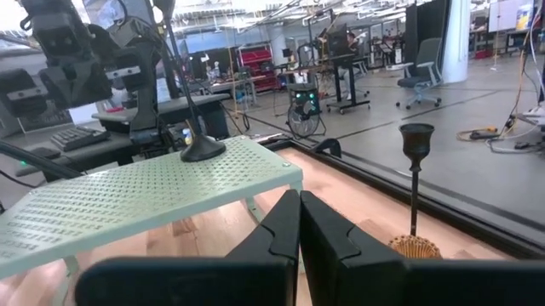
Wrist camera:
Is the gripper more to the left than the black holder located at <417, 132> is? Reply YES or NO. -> YES
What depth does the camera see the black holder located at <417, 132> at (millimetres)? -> 258 millimeters
